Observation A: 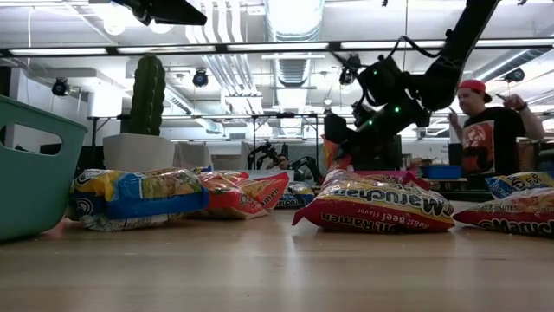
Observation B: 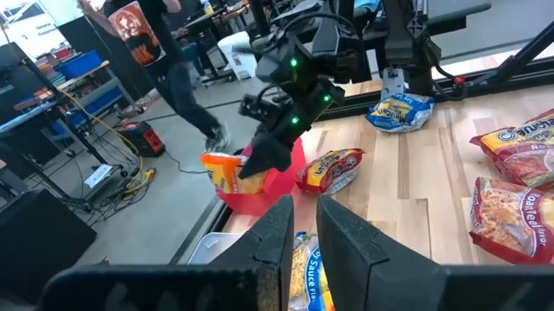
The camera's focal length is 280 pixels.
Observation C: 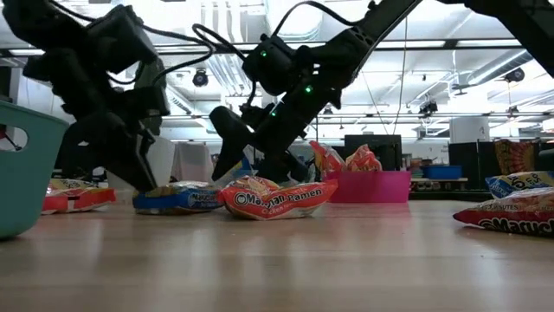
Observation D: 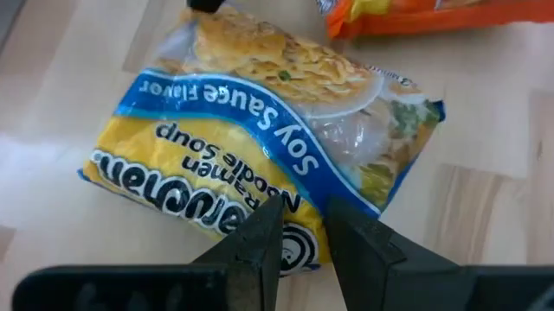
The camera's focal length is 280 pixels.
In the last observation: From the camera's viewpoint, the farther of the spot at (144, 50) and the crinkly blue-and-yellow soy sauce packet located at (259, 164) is the spot at (144, 50).
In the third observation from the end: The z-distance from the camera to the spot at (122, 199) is 9.2 feet.
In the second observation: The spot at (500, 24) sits 8.5 feet from the camera.
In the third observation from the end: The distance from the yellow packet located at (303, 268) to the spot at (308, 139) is 1.2 feet.
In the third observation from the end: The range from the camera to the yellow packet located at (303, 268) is 1.2 feet.
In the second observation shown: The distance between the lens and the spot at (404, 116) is 1.9 feet.
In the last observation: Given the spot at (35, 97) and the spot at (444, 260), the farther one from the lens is the spot at (35, 97).
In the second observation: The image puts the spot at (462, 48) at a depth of 8.2 feet.
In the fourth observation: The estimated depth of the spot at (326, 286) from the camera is 0.4 feet.
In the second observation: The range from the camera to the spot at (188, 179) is 8.7 feet.
